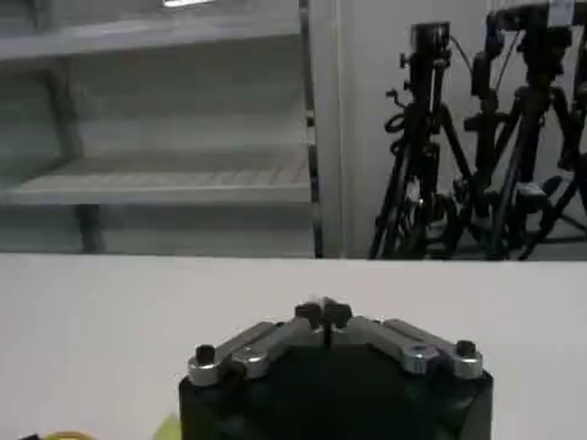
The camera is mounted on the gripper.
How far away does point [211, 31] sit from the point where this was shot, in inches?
33.3
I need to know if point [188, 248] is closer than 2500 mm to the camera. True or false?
True
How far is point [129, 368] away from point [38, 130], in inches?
48.8
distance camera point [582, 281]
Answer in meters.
0.387
